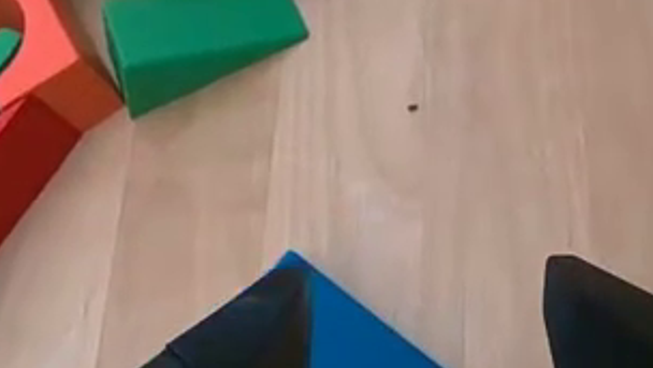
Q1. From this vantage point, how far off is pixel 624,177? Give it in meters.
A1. ~0.192 m.

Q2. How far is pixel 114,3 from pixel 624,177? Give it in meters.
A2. ~0.162 m.

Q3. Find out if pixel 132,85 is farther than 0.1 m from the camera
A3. Yes.

